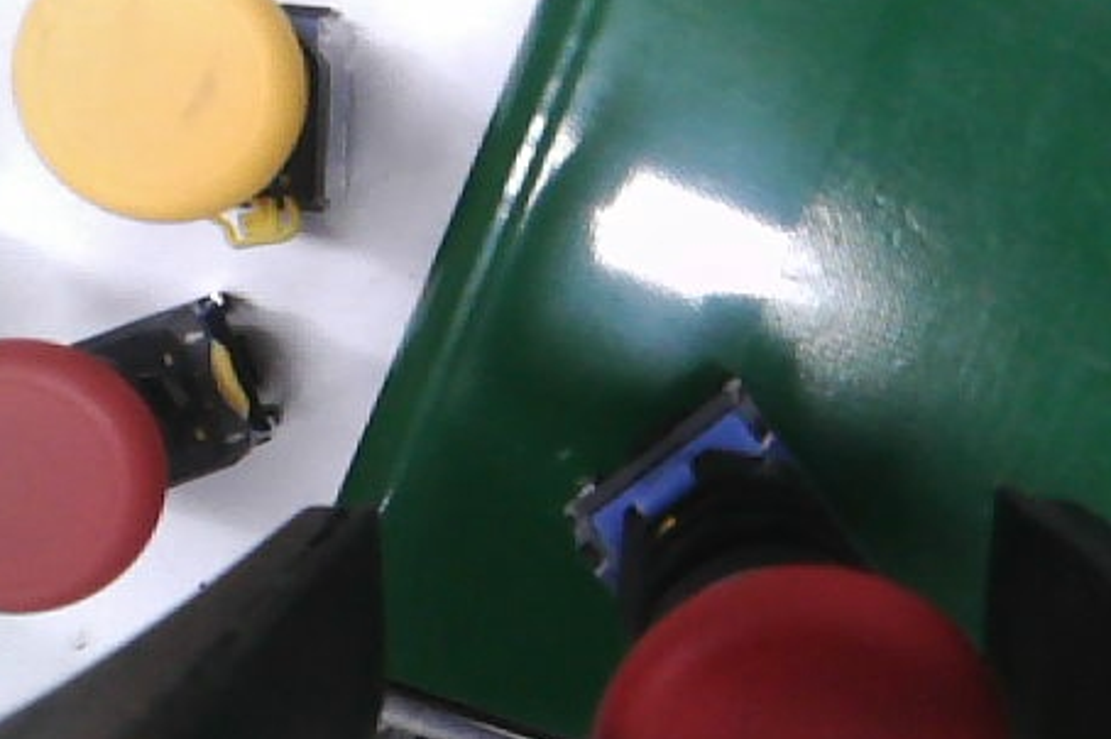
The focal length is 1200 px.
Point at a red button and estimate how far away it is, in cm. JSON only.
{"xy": [33, 453], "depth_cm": 16.4}
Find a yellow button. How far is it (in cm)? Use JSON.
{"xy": [157, 62], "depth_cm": 16.4}
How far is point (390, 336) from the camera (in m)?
0.241
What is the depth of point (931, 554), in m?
0.187
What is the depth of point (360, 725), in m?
0.108
